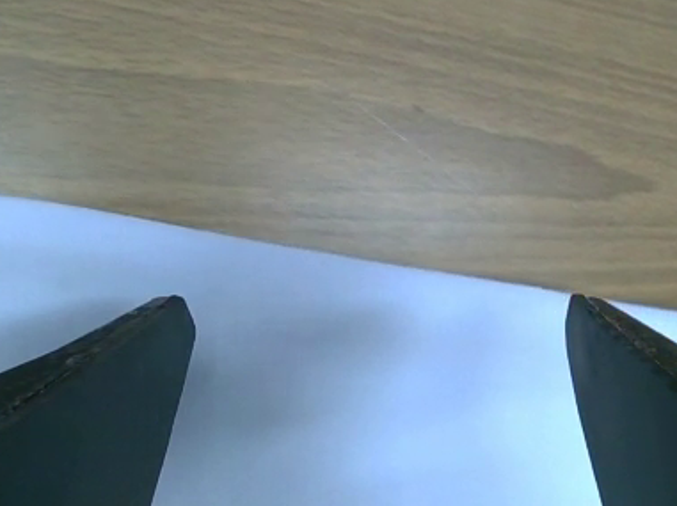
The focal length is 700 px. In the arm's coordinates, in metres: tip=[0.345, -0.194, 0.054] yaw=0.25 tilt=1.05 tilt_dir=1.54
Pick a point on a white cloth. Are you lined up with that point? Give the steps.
White cloth: pixel (377, 482)
Spot straight below the gripper: (318, 309)
Offset right in the image ≈ 0.018 m
Offset up in the image ≈ -0.048 m
Image right, in the arm's axes = (cos(yaw), sin(yaw)) = (cos(0.25), sin(0.25)) = (0.969, 0.247)
Image up, in the arm's axes = (-sin(yaw), cos(yaw)) = (-0.247, 0.969)
Move = offset right × image right + offset up × image up = 0.018 × (0.969, 0.247) + (-0.048) × (-0.247, 0.969) = (0.029, -0.042) m
Goal = tip + move = (0.345, -0.194) + (0.029, -0.042) = (0.374, -0.236) m
Length of the move = √(0.029² + (-0.042)²) = 0.051 m
Lined up (within 0.02 m)? 0.051 ≥ 0.02, so no
